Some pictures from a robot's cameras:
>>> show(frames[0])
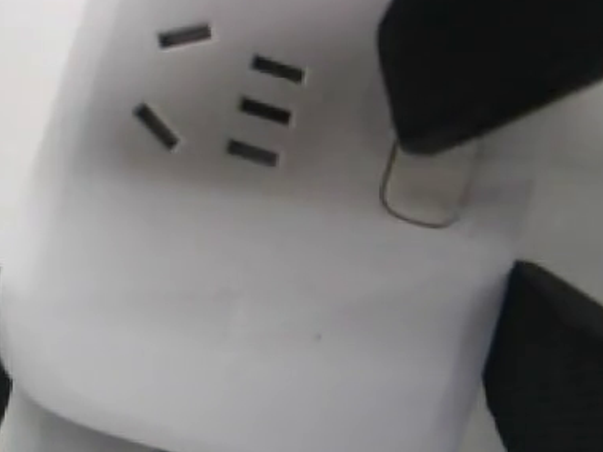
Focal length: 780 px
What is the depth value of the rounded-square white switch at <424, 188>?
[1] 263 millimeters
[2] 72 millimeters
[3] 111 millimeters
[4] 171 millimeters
3
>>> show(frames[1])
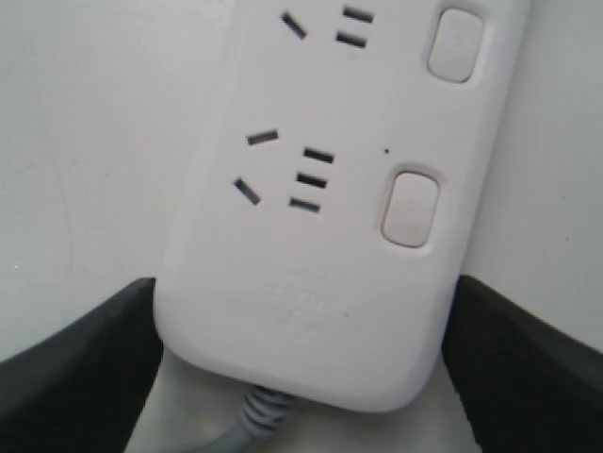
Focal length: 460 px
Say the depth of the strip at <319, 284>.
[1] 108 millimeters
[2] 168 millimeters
1
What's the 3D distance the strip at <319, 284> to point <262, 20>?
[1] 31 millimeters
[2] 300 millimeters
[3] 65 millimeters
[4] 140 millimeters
3
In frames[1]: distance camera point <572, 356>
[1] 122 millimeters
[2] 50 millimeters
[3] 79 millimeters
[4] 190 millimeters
3
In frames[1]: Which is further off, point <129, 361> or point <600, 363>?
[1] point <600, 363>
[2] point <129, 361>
2
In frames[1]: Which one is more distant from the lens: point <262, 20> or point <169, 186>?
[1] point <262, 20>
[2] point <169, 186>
2
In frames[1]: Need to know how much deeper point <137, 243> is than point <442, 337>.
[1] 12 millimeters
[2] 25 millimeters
2
